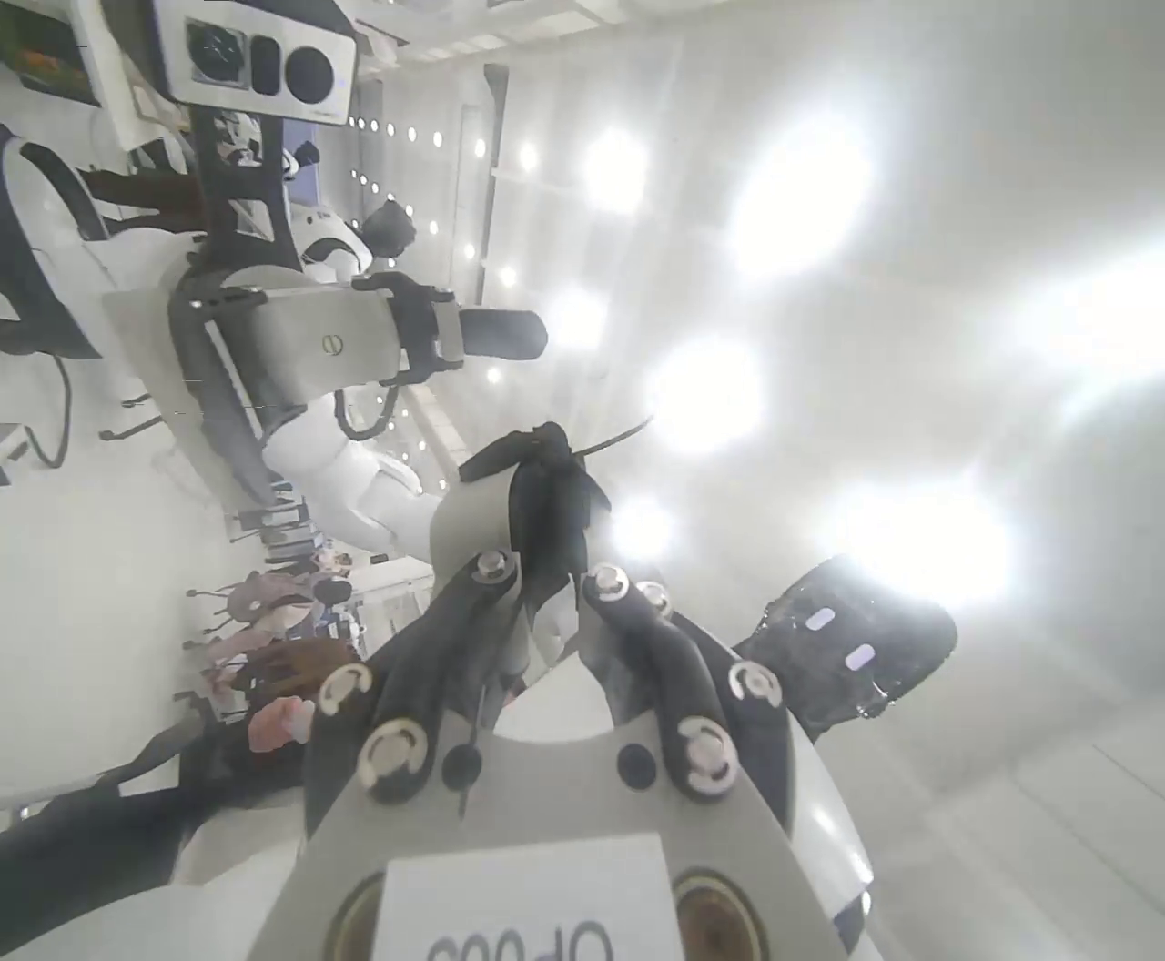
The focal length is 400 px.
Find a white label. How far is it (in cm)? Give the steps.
Pixel: (531, 895)
Opposite edges: (380, 896), (673, 896)
Size in pixels = 673 − 380 = 293 px
Physical size ≈ 3.3 cm
Distance = focal length × physical size / size in pixels = 400 × 3.3 / 293 = 4.5 cm
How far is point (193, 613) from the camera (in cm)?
310.0
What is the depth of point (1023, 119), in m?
2.199
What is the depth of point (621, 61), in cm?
395.8
